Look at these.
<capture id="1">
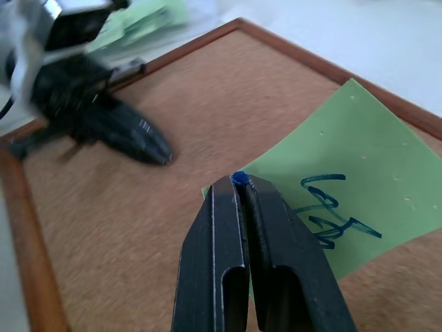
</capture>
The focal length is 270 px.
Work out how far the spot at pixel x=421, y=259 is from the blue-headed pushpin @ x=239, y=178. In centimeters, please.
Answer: 12.4
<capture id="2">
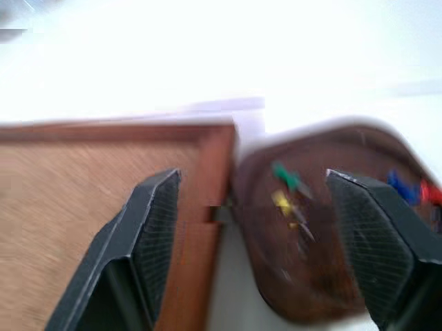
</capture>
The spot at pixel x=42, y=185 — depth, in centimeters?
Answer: 16.9
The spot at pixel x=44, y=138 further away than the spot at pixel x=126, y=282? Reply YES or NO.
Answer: YES.
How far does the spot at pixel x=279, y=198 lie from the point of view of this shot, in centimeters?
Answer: 12.9
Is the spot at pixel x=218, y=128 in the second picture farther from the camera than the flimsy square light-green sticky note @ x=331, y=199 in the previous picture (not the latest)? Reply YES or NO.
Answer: YES.
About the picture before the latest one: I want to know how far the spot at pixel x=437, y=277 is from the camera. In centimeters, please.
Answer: 13.9
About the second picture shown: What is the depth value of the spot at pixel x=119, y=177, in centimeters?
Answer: 16.0
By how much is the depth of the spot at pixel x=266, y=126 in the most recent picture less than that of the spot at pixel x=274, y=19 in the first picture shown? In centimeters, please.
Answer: 15.3
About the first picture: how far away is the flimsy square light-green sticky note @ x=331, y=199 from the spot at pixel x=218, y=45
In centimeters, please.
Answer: 25.9
